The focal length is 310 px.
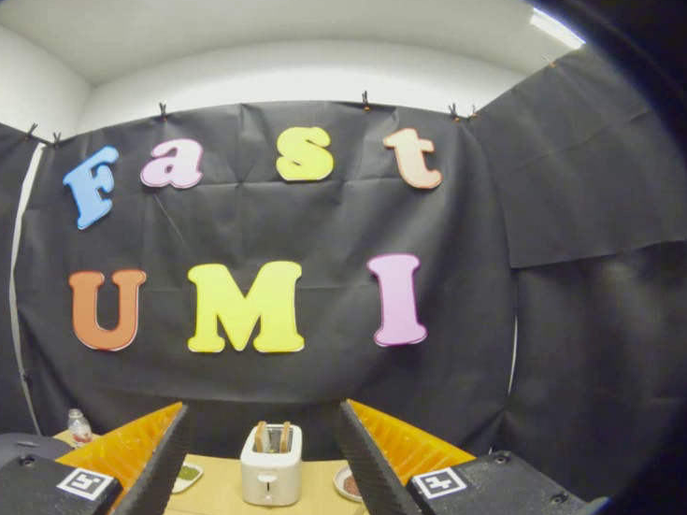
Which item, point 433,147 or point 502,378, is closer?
point 502,378

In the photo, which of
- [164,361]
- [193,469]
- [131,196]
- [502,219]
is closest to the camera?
[193,469]

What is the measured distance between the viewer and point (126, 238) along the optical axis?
0.838 metres

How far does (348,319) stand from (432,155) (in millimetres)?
829

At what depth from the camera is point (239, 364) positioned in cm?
81.3

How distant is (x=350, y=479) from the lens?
1.836 ft

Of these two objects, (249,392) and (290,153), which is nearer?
(249,392)

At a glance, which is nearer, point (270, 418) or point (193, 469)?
point (193, 469)

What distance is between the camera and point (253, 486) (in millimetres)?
421

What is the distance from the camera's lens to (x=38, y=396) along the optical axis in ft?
1.808

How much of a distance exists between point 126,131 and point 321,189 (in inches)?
34.86

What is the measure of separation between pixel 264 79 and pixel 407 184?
3.465ft

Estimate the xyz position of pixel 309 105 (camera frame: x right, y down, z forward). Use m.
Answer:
(-0.093, -0.744, 1.140)

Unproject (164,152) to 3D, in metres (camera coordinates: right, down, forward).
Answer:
(-0.645, -0.485, 0.943)

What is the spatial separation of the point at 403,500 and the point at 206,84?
75.65 inches

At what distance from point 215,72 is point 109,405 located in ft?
6.636

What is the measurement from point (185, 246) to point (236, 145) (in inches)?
18.73

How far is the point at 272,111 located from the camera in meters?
1.093

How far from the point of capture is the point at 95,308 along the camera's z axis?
74.6 cm

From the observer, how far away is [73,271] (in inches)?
29.39

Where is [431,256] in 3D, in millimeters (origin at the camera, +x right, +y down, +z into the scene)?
(302, -10, 997)

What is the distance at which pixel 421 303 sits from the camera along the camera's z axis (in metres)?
0.956

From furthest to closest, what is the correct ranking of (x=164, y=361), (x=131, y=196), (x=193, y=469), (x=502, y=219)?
(x=502, y=219), (x=131, y=196), (x=164, y=361), (x=193, y=469)
